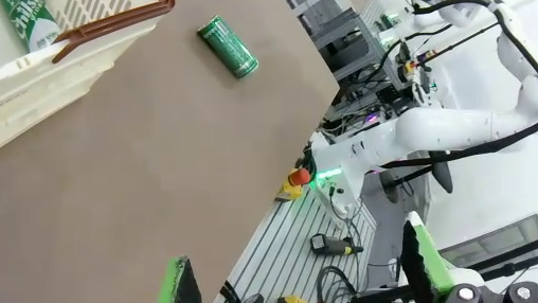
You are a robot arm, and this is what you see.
Does the green can at column 227, row 45 fit in 0.1 m of space side to side? True or false?

true

Next: overall length of the green can at column 227, row 45. A rough figure will do. Answer in a sentence.

It measures roughly 0.13 m.

